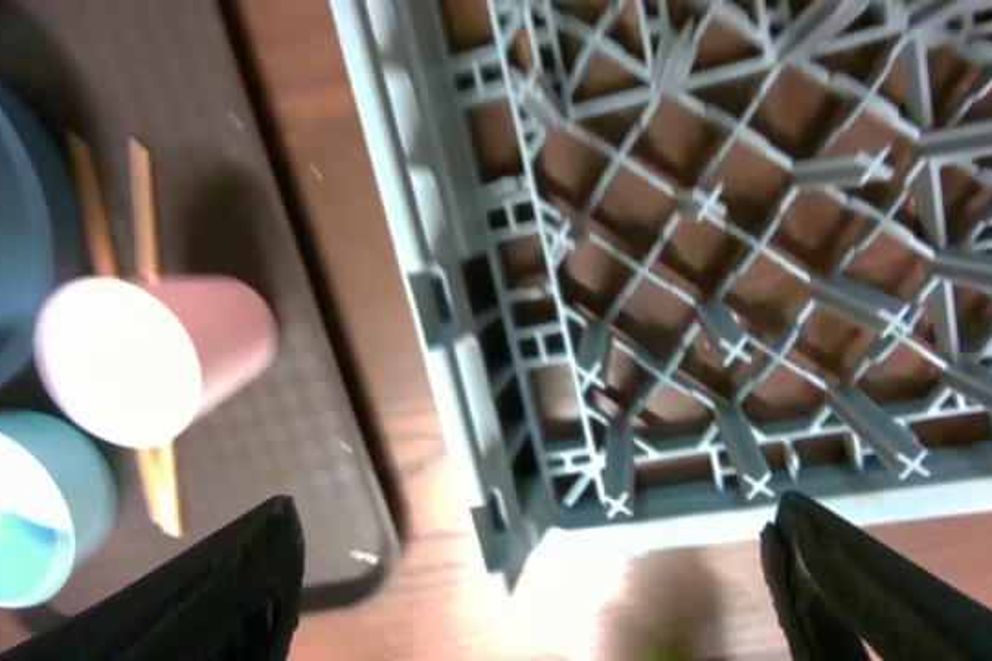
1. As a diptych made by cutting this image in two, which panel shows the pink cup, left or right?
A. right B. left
B. left
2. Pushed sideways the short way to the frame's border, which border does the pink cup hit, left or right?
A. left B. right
A. left
